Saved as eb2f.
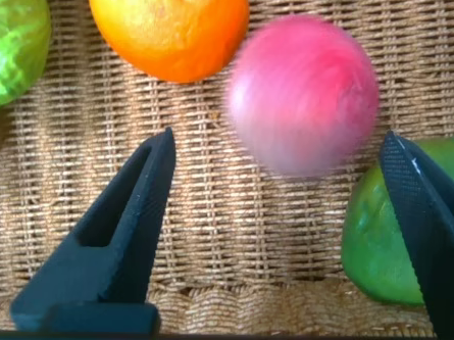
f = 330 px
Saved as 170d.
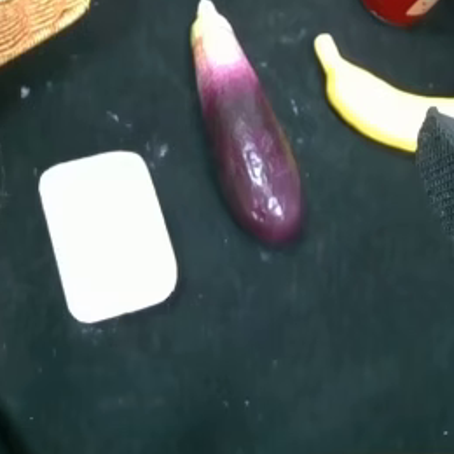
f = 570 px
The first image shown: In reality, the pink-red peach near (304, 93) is 6.8 centimeters wide.
